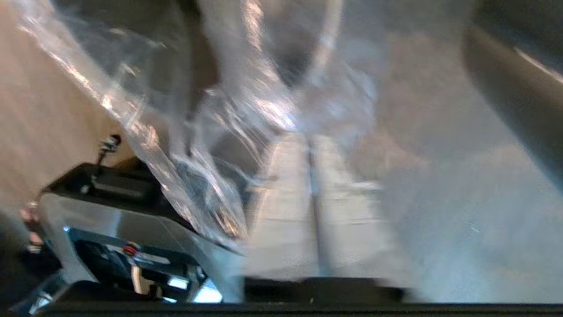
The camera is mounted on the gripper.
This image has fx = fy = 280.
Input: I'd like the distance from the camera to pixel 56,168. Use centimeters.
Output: Pixel 56,168 sits about 83.4 centimeters away.
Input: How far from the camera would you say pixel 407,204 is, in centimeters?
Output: Maybe 57.5 centimeters.
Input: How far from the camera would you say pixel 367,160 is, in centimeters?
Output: It's about 55.1 centimeters away.
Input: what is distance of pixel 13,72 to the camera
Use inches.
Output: It's about 24.1 inches away.
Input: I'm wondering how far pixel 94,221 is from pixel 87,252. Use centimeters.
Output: approx 19.9 centimeters
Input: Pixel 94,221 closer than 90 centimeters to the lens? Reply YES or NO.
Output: YES.
